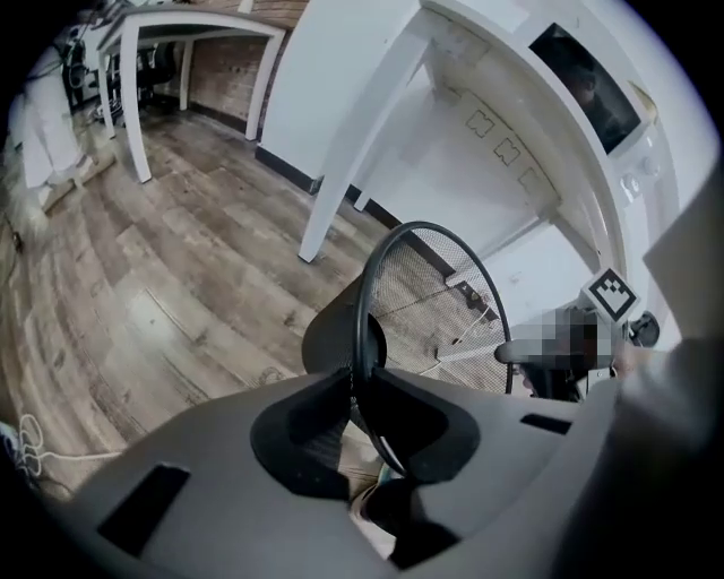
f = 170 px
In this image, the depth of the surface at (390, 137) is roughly 0.64m.
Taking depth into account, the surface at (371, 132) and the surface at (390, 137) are 0.56m apart.
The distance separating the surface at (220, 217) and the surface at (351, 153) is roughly 0.57m.
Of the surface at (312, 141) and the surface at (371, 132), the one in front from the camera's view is the surface at (371, 132).
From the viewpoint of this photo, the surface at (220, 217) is 0.53m away.
